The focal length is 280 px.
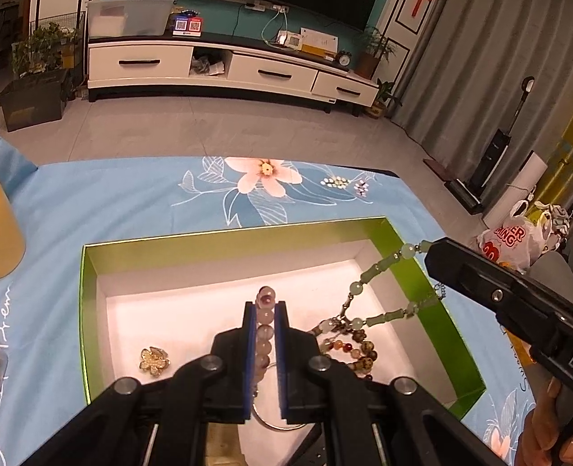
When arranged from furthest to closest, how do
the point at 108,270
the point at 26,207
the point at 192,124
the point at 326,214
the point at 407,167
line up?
the point at 407,167
the point at 192,124
the point at 326,214
the point at 26,207
the point at 108,270

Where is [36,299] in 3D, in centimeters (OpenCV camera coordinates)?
(-21.7, 5.8, 16.2)

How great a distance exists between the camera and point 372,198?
1.439 feet

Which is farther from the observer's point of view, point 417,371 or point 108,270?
point 417,371

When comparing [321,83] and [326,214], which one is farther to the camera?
[321,83]

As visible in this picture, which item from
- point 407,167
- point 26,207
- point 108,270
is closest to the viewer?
point 108,270

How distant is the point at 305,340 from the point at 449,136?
251.4 cm

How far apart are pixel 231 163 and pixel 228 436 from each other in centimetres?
32.9

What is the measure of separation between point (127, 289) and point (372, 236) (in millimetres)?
246

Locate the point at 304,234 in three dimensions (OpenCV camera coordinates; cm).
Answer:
(1.5, 0.1, 23.7)

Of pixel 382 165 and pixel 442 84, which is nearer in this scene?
pixel 382 165

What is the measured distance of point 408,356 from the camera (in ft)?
0.82

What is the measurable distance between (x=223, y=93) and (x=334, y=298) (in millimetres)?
1664

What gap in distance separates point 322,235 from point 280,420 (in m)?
0.16

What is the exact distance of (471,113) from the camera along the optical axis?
5.727 feet

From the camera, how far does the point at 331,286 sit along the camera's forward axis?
0.933 ft

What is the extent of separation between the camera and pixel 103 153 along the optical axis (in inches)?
37.78

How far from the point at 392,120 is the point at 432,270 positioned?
2823 millimetres

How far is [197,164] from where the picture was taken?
1.142 ft

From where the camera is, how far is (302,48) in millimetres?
1669

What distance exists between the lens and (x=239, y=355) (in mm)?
83

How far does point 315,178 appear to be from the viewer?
423 mm

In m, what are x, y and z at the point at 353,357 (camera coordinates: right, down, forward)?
(0.064, 0.114, 0.234)
